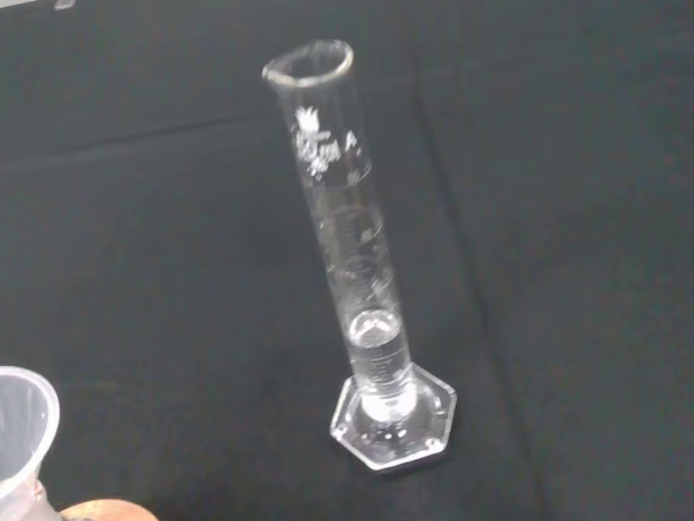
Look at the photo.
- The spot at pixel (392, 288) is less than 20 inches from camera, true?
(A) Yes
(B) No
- A
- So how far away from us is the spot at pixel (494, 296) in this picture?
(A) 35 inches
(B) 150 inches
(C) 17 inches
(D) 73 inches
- C
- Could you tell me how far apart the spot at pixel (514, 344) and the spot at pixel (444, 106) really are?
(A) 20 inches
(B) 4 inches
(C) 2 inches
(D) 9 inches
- D
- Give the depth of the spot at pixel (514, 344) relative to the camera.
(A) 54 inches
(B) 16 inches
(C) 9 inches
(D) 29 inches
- B
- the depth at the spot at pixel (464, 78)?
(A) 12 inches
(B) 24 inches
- B
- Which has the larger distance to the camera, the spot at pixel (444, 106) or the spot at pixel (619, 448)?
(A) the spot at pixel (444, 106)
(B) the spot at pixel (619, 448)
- A
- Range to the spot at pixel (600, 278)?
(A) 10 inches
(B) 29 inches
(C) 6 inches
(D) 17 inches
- D
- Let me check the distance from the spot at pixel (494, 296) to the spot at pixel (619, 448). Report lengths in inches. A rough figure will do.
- 4 inches.
